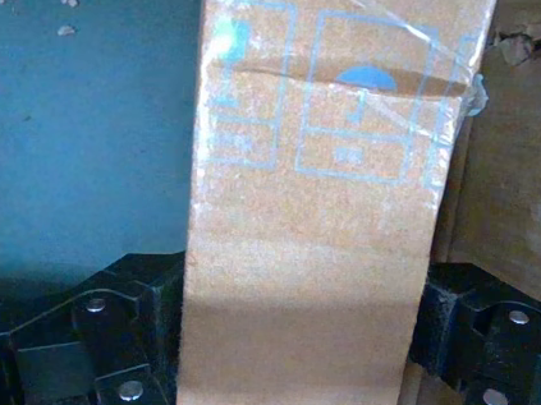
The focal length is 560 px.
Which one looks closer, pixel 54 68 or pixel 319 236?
pixel 319 236

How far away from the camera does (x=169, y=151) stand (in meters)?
0.275

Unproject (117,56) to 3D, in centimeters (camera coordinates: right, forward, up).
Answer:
(-7.2, 26.0, 6.8)

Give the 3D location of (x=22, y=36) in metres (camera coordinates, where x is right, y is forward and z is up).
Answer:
(-0.114, 0.255, 0.077)

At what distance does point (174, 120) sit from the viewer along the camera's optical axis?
270 millimetres

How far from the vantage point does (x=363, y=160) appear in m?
0.114

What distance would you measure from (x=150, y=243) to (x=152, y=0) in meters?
0.118

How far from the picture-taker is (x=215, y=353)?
12.4 cm

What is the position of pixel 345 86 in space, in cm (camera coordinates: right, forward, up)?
(1.5, 11.0, 2.3)

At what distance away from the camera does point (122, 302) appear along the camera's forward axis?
114 millimetres

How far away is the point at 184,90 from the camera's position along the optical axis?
267 mm

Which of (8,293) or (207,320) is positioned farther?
(8,293)

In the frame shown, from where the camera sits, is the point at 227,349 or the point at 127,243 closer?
the point at 227,349

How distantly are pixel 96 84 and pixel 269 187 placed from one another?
17.8 cm

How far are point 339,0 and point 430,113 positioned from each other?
28 mm

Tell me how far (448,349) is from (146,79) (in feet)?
0.636

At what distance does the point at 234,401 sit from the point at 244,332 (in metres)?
0.017

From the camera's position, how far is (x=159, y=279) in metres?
0.124

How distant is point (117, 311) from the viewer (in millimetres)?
109

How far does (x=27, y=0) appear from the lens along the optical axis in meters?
0.250
